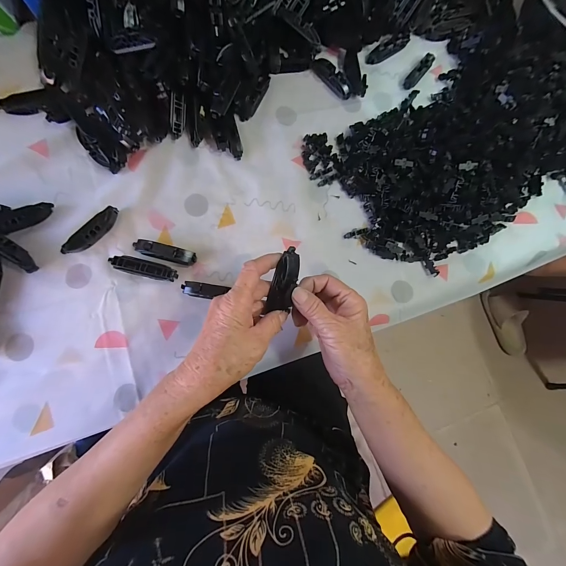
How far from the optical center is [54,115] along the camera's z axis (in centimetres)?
36.6

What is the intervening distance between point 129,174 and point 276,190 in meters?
0.199

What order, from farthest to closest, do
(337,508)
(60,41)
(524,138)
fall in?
(524,138) → (60,41) → (337,508)

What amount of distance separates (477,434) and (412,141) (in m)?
1.037

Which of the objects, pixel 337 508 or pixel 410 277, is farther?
pixel 410 277

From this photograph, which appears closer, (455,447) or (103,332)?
(103,332)

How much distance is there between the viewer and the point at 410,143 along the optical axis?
15.60 inches

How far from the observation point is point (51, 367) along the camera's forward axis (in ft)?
1.087

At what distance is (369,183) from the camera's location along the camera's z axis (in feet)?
1.335

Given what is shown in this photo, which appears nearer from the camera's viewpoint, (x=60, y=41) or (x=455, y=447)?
(x=60, y=41)

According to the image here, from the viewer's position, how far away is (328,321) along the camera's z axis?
0.876ft

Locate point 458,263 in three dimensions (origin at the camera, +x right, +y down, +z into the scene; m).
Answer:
(0.255, -0.029, 0.406)

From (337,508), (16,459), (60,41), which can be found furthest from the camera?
(60,41)

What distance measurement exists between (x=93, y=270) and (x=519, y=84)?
647 millimetres

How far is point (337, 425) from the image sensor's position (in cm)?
40.4

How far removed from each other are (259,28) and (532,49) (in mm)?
403

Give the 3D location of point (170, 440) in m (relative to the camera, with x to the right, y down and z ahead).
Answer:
(-0.103, 0.144, 0.256)

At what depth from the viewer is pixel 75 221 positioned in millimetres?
361

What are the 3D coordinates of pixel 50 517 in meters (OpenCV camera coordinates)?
(-0.176, 0.178, 0.213)

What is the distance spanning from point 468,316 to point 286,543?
1.018 metres

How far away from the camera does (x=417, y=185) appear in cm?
39.1

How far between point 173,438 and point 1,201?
36.4cm

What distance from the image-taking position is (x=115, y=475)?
22.5cm
